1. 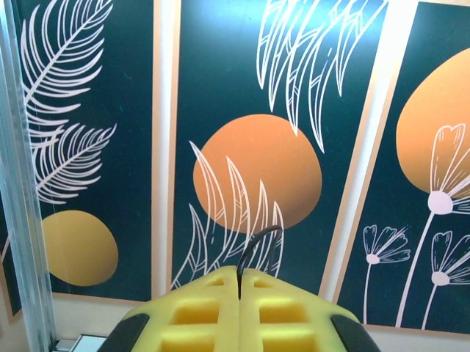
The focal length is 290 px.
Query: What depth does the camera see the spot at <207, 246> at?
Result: Around 571 millimetres.
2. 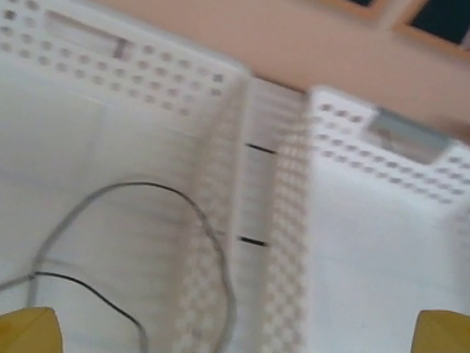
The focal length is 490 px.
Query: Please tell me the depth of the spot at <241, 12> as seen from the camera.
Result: Around 464 millimetres.
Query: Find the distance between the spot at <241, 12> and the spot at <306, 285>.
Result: Around 282 millimetres.
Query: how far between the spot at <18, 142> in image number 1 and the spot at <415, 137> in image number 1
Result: Around 680 millimetres.
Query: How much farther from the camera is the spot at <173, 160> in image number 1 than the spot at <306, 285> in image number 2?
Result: 226 millimetres.
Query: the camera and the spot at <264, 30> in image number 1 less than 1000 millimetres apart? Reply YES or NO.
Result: YES.
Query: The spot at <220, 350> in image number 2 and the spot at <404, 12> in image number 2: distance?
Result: Around 365 millimetres.
